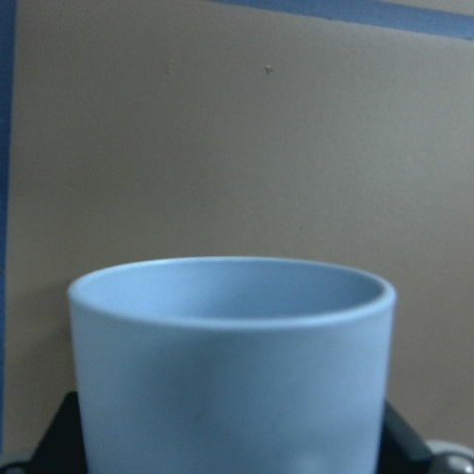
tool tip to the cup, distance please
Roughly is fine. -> 7 centimeters from the fingertips.
